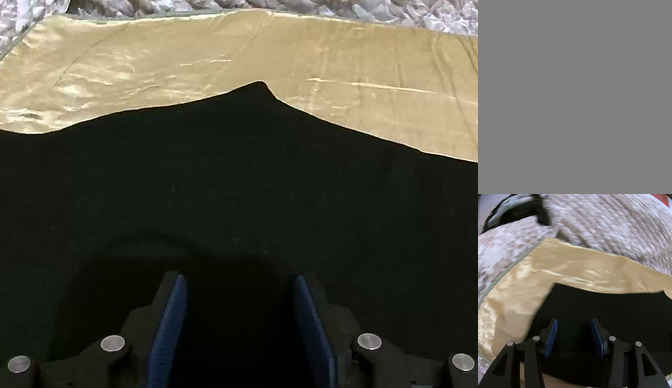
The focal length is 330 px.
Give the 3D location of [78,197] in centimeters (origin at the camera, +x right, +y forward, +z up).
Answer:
(-9.0, 16.6, -0.2)

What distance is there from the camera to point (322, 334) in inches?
3.16

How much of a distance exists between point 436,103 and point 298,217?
14.2 cm

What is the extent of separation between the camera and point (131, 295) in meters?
0.128

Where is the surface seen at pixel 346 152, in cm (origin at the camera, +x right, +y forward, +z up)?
(5.3, 15.4, 2.1)

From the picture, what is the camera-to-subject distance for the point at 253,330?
0.116m

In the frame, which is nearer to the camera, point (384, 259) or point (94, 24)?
point (384, 259)

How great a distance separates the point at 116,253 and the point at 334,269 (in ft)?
0.321

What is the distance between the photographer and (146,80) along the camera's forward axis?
0.919 ft

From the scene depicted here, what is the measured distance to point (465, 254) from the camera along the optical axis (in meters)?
0.109

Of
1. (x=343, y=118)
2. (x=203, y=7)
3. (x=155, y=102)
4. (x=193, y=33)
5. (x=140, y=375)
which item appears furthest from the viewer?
(x=203, y=7)

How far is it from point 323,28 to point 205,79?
5.81 inches

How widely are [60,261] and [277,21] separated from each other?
0.322m

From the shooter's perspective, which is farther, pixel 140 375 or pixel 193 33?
pixel 193 33

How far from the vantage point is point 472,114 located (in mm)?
176

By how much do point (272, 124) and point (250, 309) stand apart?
9.9cm

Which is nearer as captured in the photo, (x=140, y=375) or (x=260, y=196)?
(x=140, y=375)

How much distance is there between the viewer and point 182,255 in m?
0.138

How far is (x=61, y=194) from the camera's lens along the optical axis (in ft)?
0.556

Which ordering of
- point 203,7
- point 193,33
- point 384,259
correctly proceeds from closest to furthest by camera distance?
point 384,259 < point 193,33 < point 203,7

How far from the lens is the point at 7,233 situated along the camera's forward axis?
15.6 centimetres

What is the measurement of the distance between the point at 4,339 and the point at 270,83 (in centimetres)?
24.1

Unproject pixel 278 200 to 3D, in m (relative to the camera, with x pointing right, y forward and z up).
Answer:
(0.018, 0.146, -0.003)
